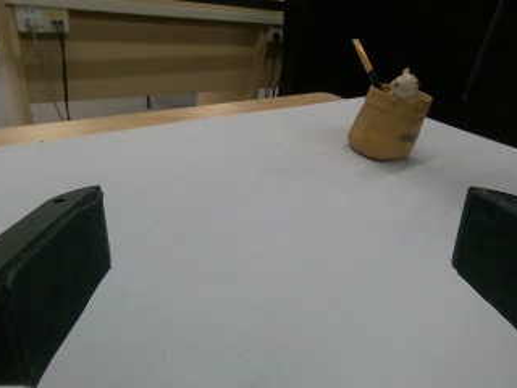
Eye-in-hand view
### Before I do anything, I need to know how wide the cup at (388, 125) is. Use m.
It's about 0.074 m across.

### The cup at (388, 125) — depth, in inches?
Somewhere near 15.8 in.

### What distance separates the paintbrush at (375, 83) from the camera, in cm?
It's 41.9 cm away.

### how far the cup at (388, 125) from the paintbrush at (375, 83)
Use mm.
Approximately 57 mm.

